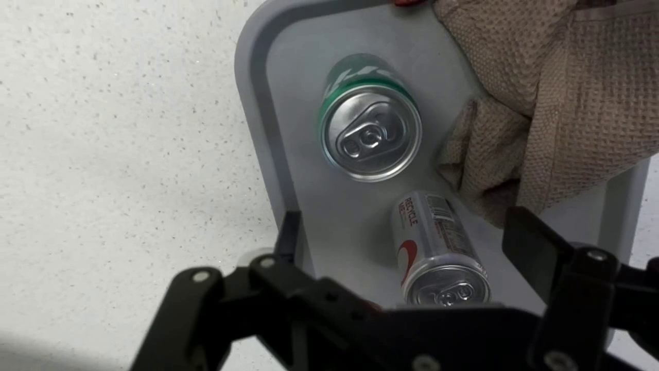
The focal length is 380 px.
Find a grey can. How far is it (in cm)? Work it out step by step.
Position in the image: (369, 112)
Edge pixels: (319, 117), (419, 117)
Size in pixels = 419 - 319 = 100 px
Real size ≈ 5.2 cm
Distance = focal length · real size / size in pixels = 380 · 5.2 / 100 = 19.8 cm
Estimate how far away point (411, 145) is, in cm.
20.3
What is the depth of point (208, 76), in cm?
29.2
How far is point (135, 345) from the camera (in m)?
0.425
